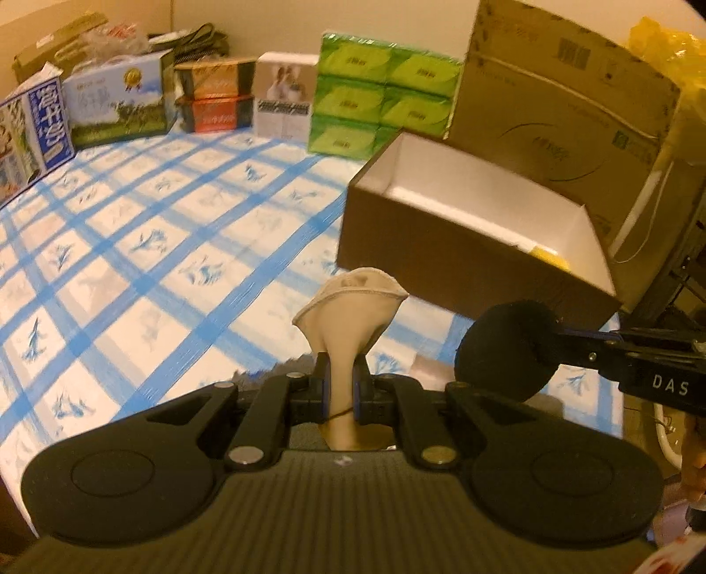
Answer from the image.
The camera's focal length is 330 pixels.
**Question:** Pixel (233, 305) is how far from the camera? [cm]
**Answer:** Approximately 35.1 cm.

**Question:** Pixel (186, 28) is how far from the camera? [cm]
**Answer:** Approximately 116.1 cm.

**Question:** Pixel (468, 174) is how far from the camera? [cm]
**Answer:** Approximately 50.2 cm.

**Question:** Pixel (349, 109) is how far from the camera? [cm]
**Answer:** Approximately 57.3 cm.

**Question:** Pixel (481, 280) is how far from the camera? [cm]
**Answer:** Approximately 33.8 cm.

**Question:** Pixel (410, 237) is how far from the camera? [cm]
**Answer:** Approximately 34.2 cm.

